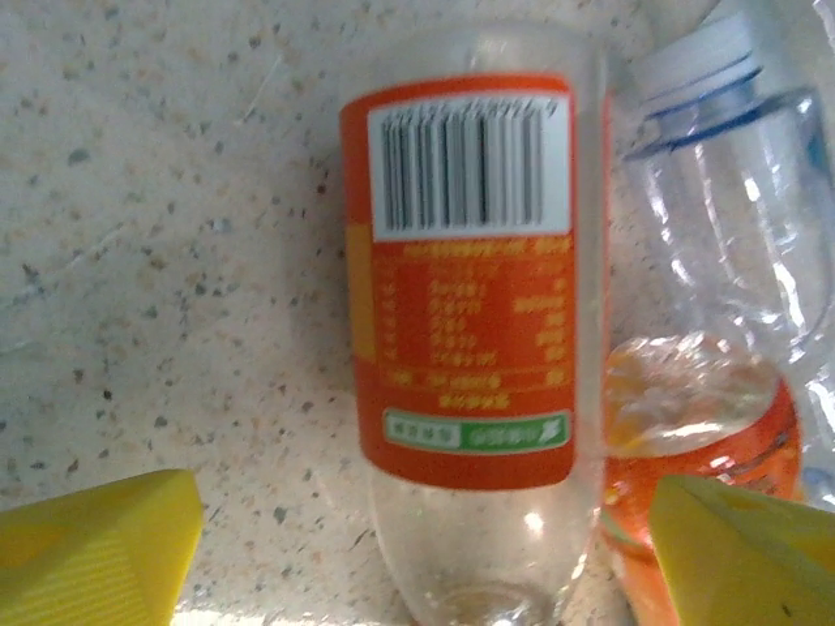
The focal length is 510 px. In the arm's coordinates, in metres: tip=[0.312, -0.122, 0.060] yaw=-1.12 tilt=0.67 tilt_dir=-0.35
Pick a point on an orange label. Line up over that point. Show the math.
Orange label: at (463, 327)
Where the gripper would land: (333, 435)
Gap right in the image: about 0.005 m
Gap up in the image: about 0.032 m
Image right, in the arm's axes = (cos(yaw), sin(yaw)) = (cos(-1.12), sin(-1.12)) = (0.436, -0.900)
Image up, in the arm's axes = (-sin(yaw), cos(yaw)) = (0.900, 0.436)
Move = gap right * image right + gap up * image up = 0.005 * (0.436, -0.900) + 0.032 * (0.900, 0.436) = (0.031, 0.009) m
New position = tip + move = (0.312, -0.122) + (0.031, 0.009) = (0.343, -0.113) m
Length of the move = sqrt(0.031^2 + 0.009^2) = 0.032 m
Lined up already (within 0.02 m)? 0.032 >= 0.02, so no
